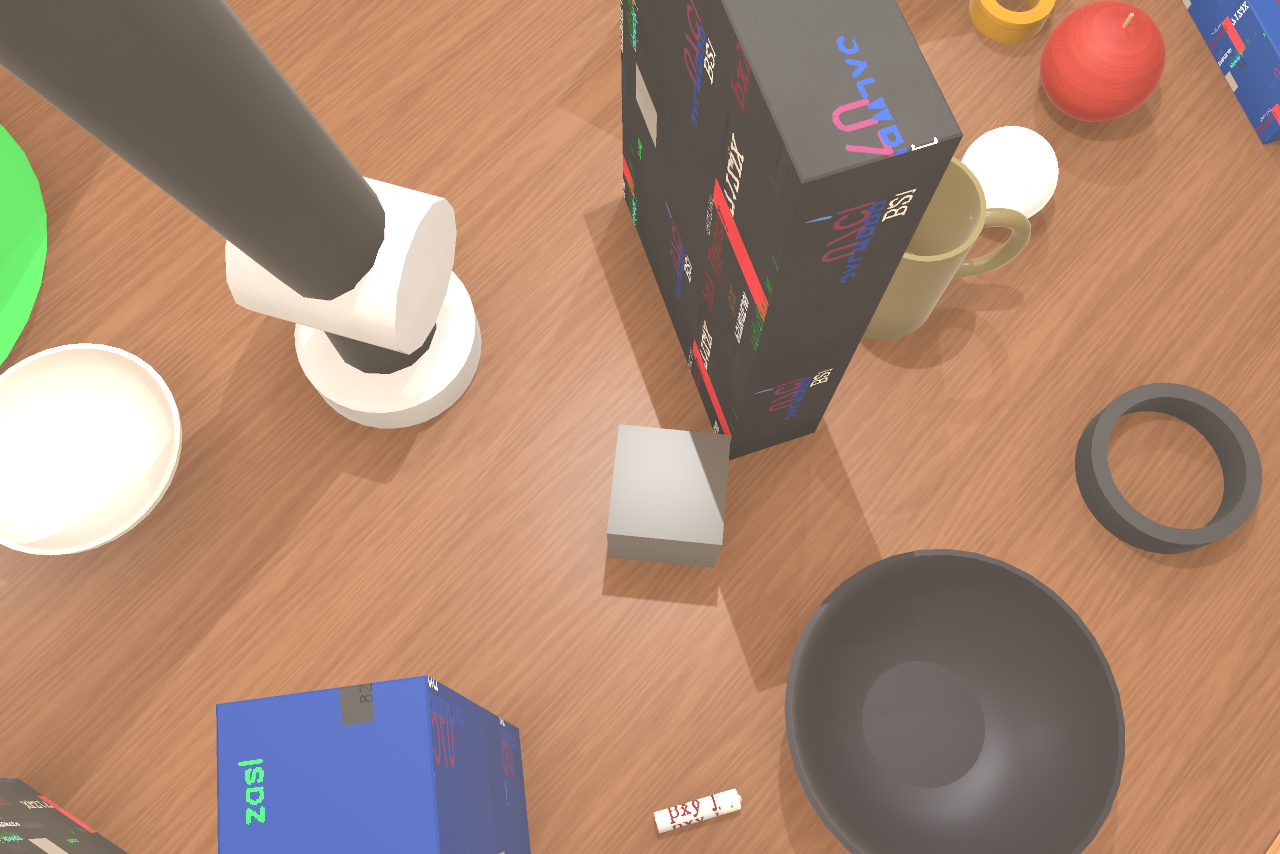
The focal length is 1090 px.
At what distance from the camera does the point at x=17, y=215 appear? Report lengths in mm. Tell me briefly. Somewhere near 654 millimeters.
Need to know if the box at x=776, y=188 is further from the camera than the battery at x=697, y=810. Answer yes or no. No
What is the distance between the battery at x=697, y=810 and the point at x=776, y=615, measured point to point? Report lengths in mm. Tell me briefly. Around 111 millimeters.
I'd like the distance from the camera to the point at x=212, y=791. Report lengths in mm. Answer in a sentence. The depth is 566 millimeters.
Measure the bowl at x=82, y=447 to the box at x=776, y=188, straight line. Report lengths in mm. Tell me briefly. Around 452 millimeters.
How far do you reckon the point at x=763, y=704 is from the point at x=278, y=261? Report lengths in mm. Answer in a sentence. I get 332 millimeters.
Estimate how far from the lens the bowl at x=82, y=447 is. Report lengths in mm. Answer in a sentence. The bowl at x=82, y=447 sits about 620 millimeters away.
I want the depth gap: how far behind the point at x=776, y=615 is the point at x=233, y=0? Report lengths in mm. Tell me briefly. 128 millimeters farther.
